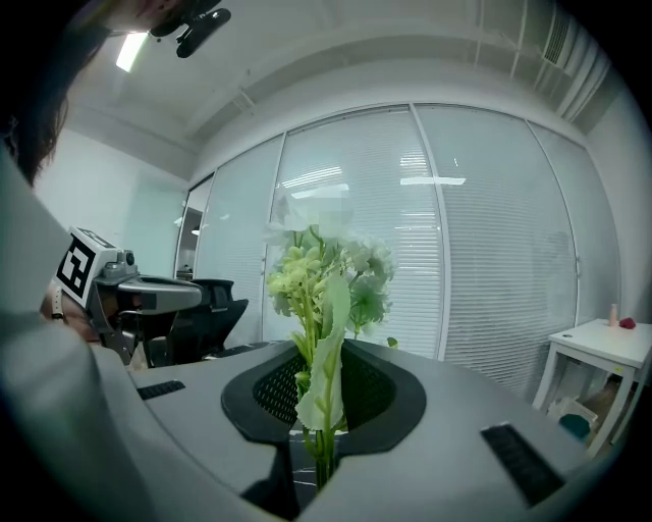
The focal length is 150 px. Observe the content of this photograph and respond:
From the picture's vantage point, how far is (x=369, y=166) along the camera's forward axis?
2.817 feet

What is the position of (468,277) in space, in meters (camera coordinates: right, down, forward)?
(0.686, 0.087, 0.590)

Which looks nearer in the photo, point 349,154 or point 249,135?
point 349,154

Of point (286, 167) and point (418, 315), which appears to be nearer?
point (418, 315)

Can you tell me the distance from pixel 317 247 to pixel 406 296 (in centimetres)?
73.7

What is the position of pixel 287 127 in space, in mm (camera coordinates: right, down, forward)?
(-365, -1233, 1153)

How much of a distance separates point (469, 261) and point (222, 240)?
1758 mm

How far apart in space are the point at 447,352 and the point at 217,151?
3090 mm

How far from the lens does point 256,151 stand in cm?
126.7

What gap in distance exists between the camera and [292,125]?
1.13 meters

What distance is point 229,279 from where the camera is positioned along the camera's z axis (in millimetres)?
1118

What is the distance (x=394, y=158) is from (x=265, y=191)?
96.1 centimetres

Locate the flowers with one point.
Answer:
(323, 274)

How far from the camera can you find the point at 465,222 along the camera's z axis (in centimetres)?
62.3

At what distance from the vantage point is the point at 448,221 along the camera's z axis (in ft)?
2.15

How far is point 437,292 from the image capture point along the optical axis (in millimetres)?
644

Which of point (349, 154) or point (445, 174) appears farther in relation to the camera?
point (349, 154)

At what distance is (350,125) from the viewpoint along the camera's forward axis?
0.96 metres
